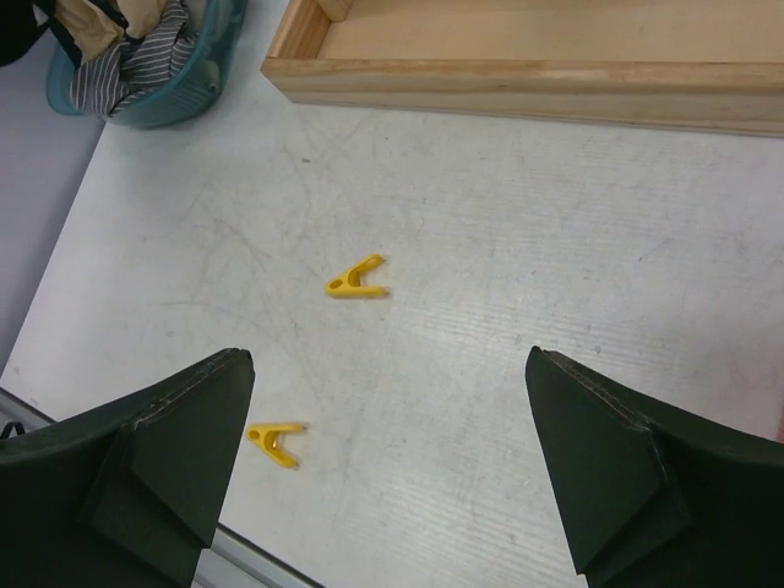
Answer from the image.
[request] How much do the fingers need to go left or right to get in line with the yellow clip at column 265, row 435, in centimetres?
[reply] Left: 10.1 centimetres.
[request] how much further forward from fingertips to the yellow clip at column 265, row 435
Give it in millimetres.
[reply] Approx. 86 millimetres.
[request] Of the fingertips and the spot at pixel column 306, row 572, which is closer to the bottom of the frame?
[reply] The spot at pixel column 306, row 572.
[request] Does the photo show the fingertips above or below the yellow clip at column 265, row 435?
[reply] Above.
